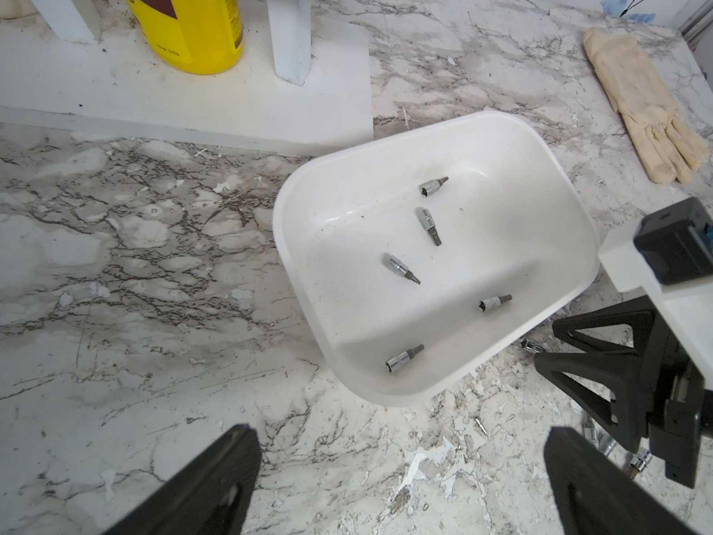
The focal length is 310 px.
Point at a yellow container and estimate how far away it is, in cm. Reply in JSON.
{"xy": [188, 18], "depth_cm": 21.3}
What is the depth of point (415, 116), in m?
0.333
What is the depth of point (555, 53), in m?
0.437
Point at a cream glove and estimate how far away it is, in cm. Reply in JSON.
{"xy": [671, 148], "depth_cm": 42.0}
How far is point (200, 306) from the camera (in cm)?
22.1
